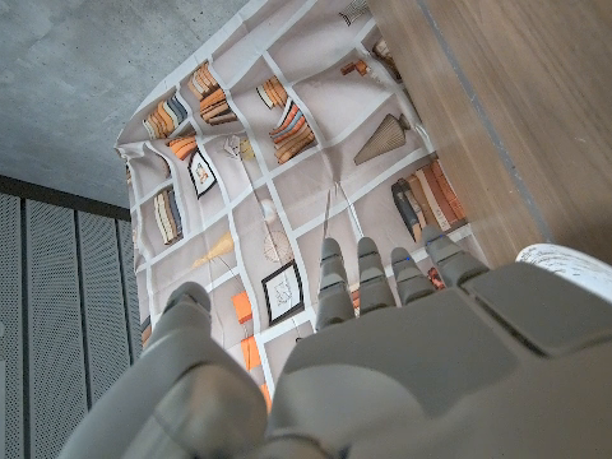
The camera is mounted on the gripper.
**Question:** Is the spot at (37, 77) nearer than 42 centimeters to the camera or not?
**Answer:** no

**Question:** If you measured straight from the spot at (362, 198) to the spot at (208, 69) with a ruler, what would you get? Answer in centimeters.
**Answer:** Roughly 64.7 centimeters.

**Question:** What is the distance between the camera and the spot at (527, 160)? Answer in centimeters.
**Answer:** Roughly 23.0 centimeters.

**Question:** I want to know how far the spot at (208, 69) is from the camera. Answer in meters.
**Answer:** About 0.910 meters from the camera.

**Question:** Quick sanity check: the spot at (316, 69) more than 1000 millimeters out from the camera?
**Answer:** no

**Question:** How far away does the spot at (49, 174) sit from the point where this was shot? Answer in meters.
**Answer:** Roughly 1.353 meters from the viewpoint.

